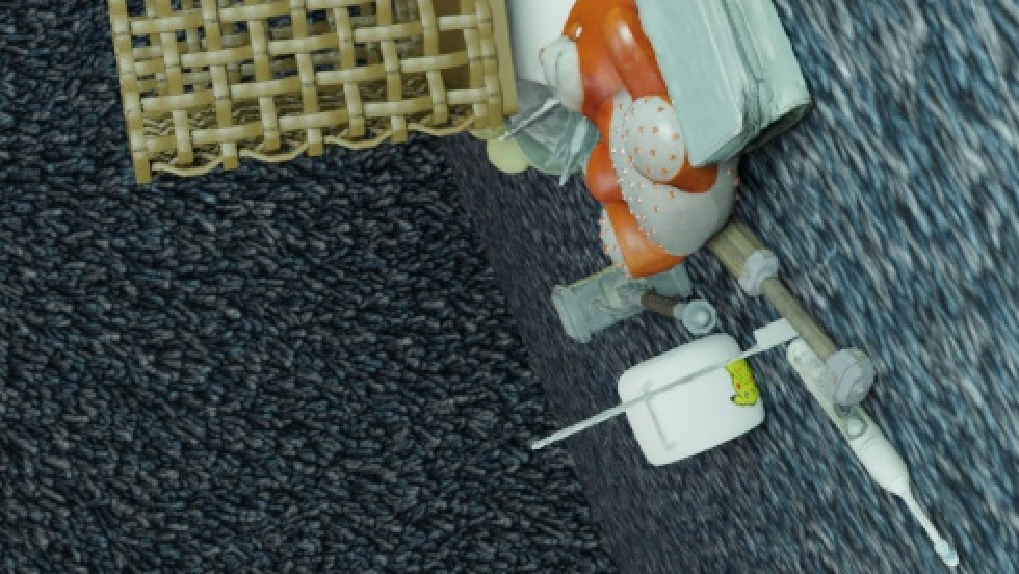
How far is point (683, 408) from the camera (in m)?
1.324
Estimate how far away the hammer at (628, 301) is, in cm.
133.7
